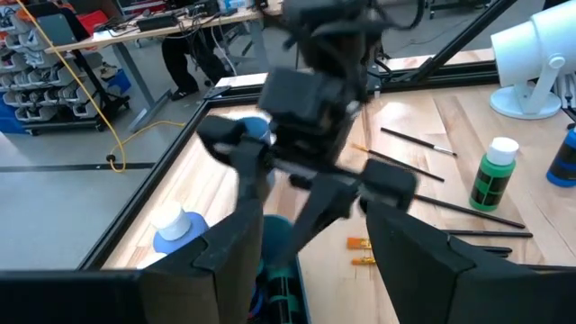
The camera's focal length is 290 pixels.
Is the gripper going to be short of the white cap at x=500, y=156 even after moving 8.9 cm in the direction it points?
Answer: Yes
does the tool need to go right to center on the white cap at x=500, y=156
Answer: Yes
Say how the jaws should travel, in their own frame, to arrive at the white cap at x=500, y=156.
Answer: Right by 22.8 cm; down by 4.7 cm; forward by 21.5 cm
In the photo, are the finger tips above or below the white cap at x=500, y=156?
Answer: Below
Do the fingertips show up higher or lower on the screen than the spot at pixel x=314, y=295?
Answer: Higher
